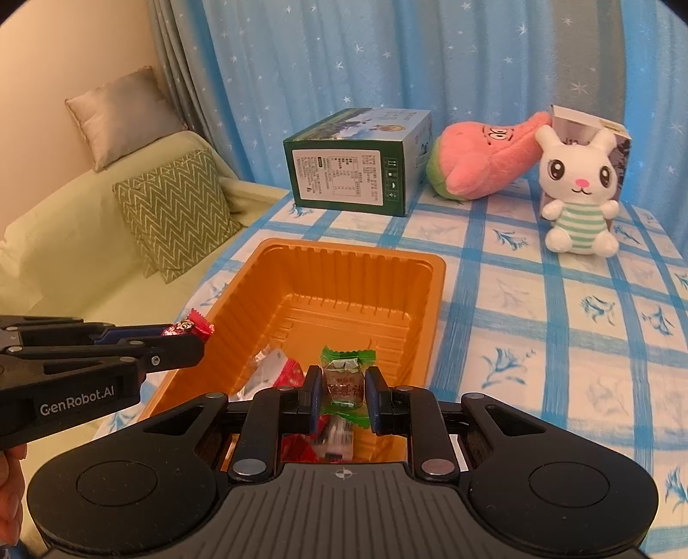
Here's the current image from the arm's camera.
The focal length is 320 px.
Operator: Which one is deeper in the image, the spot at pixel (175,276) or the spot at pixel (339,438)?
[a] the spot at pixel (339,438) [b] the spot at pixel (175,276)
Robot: b
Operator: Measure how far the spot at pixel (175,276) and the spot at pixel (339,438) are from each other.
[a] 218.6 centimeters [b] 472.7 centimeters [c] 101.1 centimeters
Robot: c
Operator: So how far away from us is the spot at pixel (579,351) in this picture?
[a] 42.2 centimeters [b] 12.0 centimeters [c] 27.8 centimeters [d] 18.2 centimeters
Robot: c
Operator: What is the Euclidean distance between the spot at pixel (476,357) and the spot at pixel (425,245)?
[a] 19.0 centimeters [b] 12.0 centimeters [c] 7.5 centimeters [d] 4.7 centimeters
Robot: a
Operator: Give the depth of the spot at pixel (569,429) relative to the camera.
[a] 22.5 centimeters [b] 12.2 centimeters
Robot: a
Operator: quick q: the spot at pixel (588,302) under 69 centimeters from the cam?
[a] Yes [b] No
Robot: a
